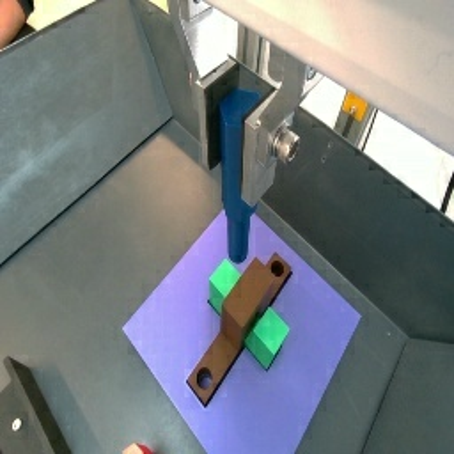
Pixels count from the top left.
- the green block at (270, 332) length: 5.2 cm
